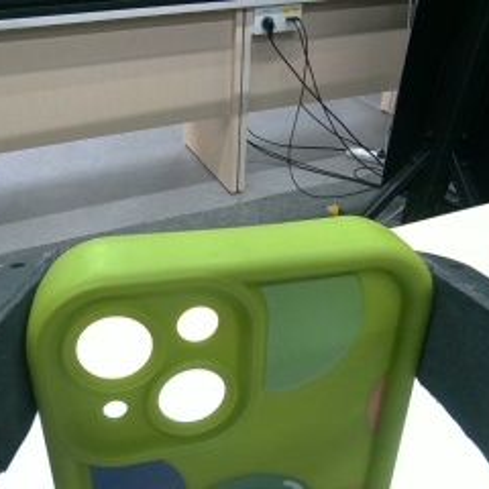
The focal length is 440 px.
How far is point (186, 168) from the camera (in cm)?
201.9
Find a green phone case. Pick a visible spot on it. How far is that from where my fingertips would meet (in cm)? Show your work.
Where the fingertips would meet: pixel (230, 274), depth ≈ 11.4 cm
Green phone case: pixel (225, 345), depth ≈ 8.7 cm
Forward = object depth − fingertip depth = 8.7 − 11.4 = -2.7 cm
Right of the fingertips ≈ -0.3 cm
Down from the fingertips ≈ 1.2 cm
Total distance = √(forward² + right² + down²) = √((-2.7)² + (-0.3)² + 1.2²) = 3.0 cm
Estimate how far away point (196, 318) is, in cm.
8.4
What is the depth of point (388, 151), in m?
1.37
